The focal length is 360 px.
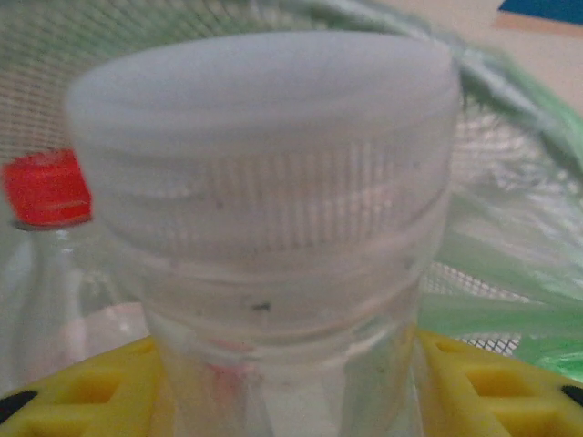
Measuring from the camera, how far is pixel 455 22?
0.949 ft

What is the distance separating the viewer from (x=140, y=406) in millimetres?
59

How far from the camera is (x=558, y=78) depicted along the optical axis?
1.098 ft

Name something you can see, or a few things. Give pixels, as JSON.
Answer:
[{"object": "white-capped clear bottle", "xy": [265, 174]}]

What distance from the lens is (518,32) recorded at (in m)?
0.290

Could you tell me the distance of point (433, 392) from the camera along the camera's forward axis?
64 mm

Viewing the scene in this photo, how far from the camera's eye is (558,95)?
1.164ft
